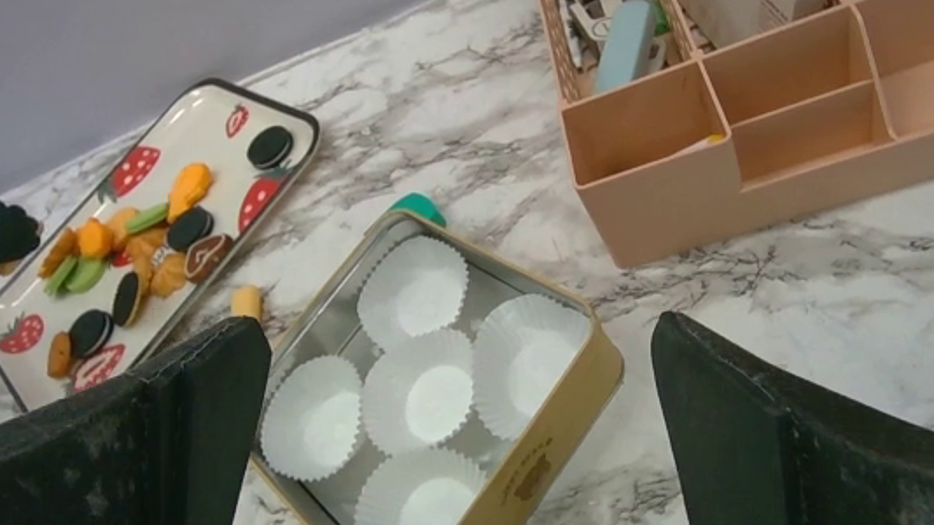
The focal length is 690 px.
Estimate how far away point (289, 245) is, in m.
0.58
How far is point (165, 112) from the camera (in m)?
0.76
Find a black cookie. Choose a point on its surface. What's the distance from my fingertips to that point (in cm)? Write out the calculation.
Where the fingertips would meet: at (452, 333), depth ≈ 14.9 cm
Black cookie: at (270, 149), depth ≈ 64.1 cm
Ahead = object depth − fingertip depth = 64.1 − 14.9 = 49.2 cm
Right of the fingertips ≈ -19.0 cm
Down from the fingertips ≈ -10.7 cm
Total distance = √(ahead² + right² + down²) = √(49.2² + (-19.0)² + (-10.7)²) = 53.8 cm
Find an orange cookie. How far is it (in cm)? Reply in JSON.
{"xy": [63, 247], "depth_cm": 66.6}
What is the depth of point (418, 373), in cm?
44.1
